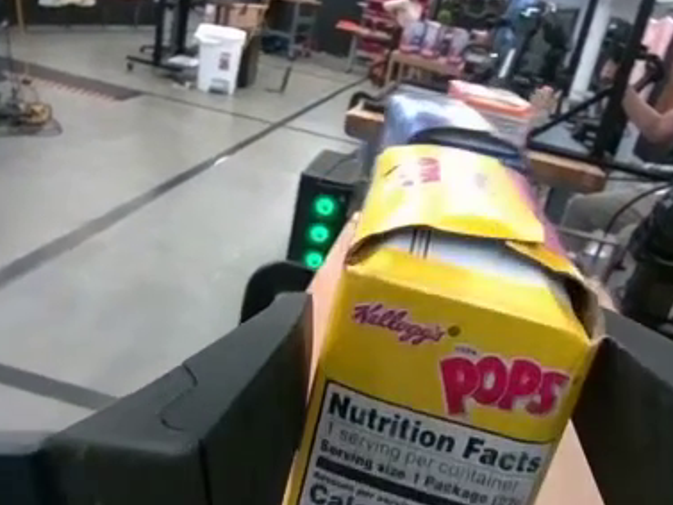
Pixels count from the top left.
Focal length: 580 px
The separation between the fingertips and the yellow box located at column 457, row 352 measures 0.03 metres.
